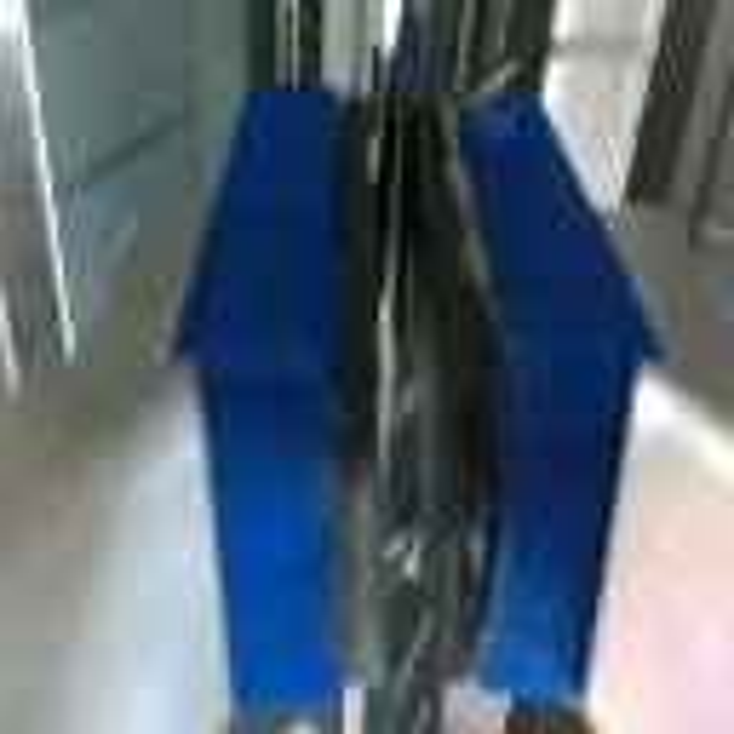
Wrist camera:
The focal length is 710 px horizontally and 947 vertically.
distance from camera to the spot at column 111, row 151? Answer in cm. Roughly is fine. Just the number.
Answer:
16
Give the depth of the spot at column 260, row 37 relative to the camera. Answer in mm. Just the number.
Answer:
182
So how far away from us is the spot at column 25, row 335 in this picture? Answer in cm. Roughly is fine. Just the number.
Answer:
13
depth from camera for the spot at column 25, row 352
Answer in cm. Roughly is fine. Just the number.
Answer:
13
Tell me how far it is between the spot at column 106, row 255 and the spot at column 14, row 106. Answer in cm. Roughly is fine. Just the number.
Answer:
5
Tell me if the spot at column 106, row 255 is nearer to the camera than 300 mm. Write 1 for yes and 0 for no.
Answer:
1
